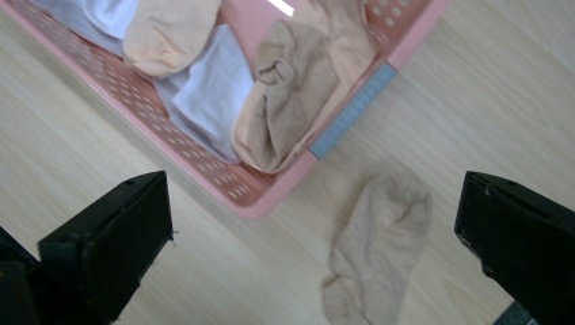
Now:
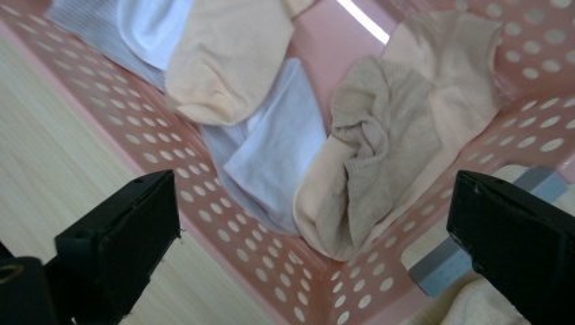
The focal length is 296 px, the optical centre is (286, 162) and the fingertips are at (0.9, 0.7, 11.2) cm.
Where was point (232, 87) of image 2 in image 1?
[176, 44]
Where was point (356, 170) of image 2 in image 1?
[271, 92]
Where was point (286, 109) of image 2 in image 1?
[220, 59]
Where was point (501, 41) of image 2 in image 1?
[366, 1]
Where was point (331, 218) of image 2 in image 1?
[257, 133]
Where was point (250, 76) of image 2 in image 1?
[189, 35]
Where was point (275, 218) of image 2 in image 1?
[217, 144]
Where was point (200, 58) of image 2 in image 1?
[150, 26]
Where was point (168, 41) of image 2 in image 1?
[125, 17]
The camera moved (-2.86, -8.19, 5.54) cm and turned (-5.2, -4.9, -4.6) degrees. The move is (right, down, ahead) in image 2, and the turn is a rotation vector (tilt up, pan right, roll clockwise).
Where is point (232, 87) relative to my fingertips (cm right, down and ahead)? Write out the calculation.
Same point in image 1: (176, 44)
Lens distortion: small
Corrected for the turn = (176, 44) rotated by (5.2, 4.9, 4.6) degrees = (211, 8)
Shift in y = 8 - 87 = -79 px
Pixels from centre = 8 - 162 = -154 px
Depth = (focal length * move down - pixels from centre * move ahead) / shift = (296 * (-8.19) - (-154) * 5.54) / (-79) = (-2424.24 - (-853.16)) / (-79) = -1571.08 / (-79) = 19.9 cm
Right of the camera = (x - centre x) * depth / focal length = (232 - 286) * 19.9 / 296 = -3.6 cm
Down from the camera = (y - centre y) * depth / focal length = (87 - 162) * 19.9 / 296 = -5.0 cm
Offset = (right, down, depth) - fingertips = (-3.6, -5.0, 19.9) - (0.9, 0.7, 11.2) = (-4.5, -5.7, 8.7) cm
Between the fingers? no
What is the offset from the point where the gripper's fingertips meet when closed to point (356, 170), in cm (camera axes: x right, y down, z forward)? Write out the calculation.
Same point in image 1: (271, 92)
Lens distortion: small
Corrected for the turn = (271, 92) rotated by (5.2, 4.9, 4.6) degrees = (303, 63)
Shift in y = 63 - 170 = -107 px
Pixels from centre = 63 - 162 = -99 px
Depth = (focal length * move down - pixels from centre * move ahead) / shift = (296 * (-8.19) - (-99) * 5.54) / (-107) = (-2424.24 - (-548.46)) / (-107) = -1875.78 / (-107) = 17.5 cm
Right of the camera = (x - centre x) * depth / focal length = (356 - 286) * 17.5 / 296 = 4.1 cm
Down from the camera = (y - centre y) * depth / focal length = (170 - 162) * 17.5 / 296 = 0.5 cm
Offset = (right, down, depth) - fingertips = (4.1, 0.5, 17.5) - (0.9, 0.7, 11.2) = (3.2, -0.2, 6.3) cm
Between the fingers? no
